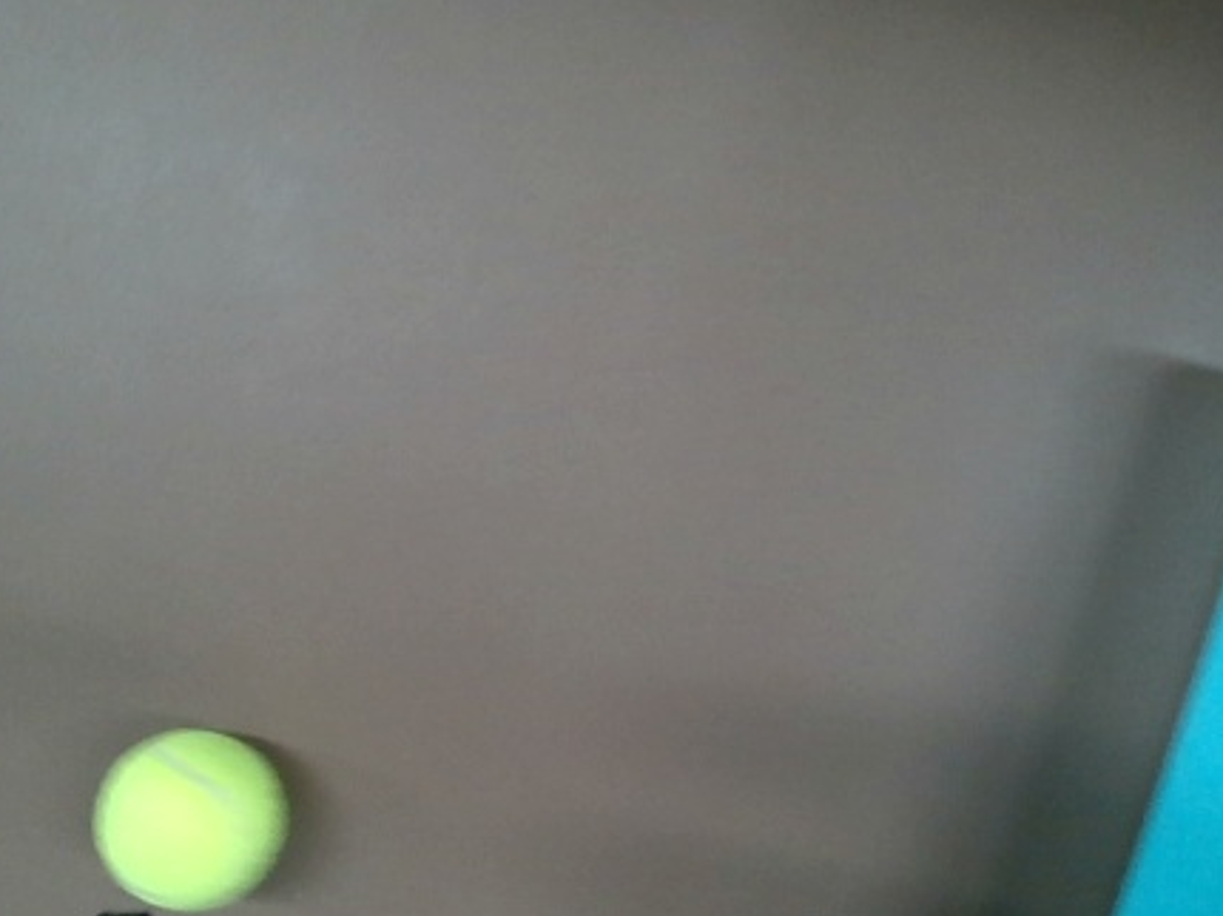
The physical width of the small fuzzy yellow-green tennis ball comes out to 73 millimeters.
